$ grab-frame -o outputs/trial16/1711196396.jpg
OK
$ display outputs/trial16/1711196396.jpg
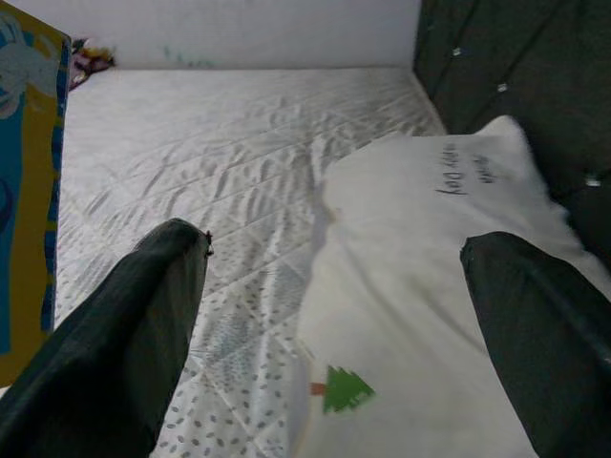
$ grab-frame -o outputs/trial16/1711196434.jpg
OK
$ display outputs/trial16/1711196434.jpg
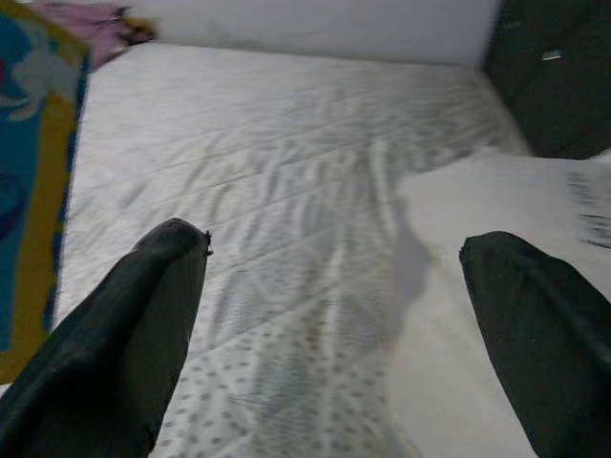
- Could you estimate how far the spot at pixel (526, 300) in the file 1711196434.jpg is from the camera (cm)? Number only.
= 7.5
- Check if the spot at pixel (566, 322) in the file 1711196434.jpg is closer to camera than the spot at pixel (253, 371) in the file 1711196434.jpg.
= yes
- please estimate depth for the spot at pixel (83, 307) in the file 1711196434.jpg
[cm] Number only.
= 6.2
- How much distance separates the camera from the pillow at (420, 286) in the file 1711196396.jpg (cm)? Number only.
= 34.7
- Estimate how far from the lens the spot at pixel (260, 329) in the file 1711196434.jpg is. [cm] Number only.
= 46.5
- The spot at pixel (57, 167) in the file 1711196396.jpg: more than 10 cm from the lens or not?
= yes
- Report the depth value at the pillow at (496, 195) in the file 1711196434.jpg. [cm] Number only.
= 42.5
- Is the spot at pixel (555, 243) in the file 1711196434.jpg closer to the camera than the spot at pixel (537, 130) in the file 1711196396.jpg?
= yes
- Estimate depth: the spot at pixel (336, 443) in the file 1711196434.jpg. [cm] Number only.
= 37.8
